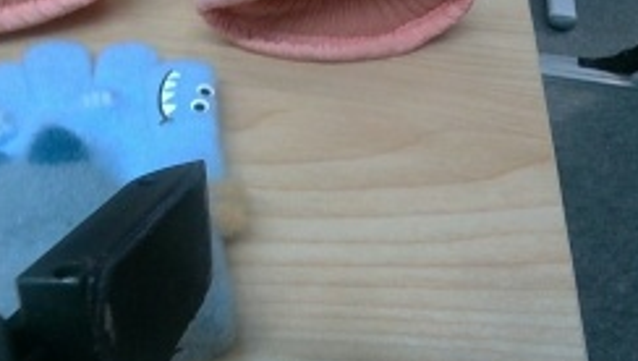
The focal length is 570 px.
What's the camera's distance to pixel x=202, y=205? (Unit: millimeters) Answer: About 97 millimeters
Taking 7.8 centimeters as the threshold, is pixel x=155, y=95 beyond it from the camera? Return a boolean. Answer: True
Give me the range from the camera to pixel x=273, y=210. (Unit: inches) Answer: About 6.4 inches
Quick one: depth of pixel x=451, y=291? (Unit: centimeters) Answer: About 14.3 centimeters
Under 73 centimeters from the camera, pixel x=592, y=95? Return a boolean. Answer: False
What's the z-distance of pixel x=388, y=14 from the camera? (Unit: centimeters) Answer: About 21.5 centimeters
